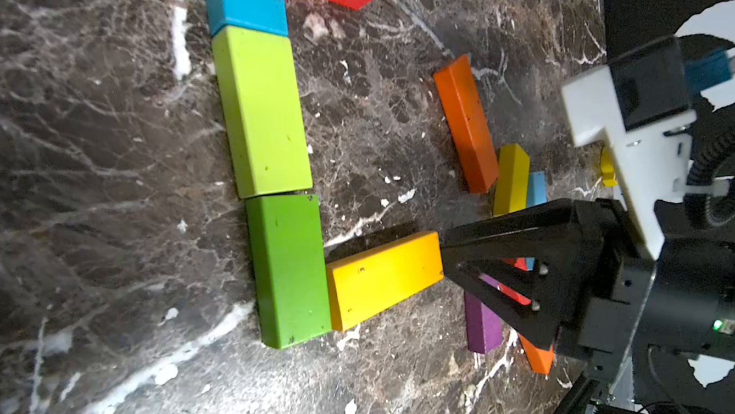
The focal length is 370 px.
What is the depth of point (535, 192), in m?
0.34
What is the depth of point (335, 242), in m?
0.20
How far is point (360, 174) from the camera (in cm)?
20.8
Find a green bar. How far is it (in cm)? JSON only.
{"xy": [290, 269], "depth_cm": 15.9}
